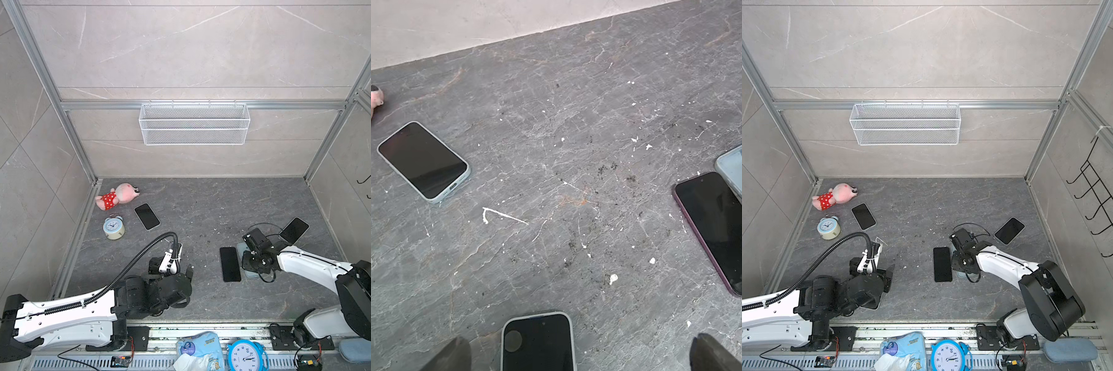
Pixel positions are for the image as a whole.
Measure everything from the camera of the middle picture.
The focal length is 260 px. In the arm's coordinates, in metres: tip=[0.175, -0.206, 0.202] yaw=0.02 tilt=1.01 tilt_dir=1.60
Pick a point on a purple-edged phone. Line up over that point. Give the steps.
Purple-edged phone: at (730, 233)
Spot straight below the gripper: (581, 369)
Offset right in the picture ≈ 0.183 m
Offset up in the picture ≈ 0.132 m
Picture right, in the arm's axes = (cos(yaw), sin(yaw)) = (cos(0.02), sin(0.02)) = (1.000, 0.020)
Picture up, in the arm's axes = (-sin(yaw), cos(yaw)) = (-0.020, 1.000)
Move = offset right × picture right + offset up × picture up = 0.183 × (1.000, 0.020) + 0.132 × (-0.020, 1.000) = (0.180, 0.136) m
Target = tip + move = (0.175, -0.206) + (0.180, 0.136) = (0.355, -0.070) m
Length of the move = √(0.180² + 0.136²) = 0.226 m
Already lined up (within 0.02 m)? 0.226 ≥ 0.02, so no
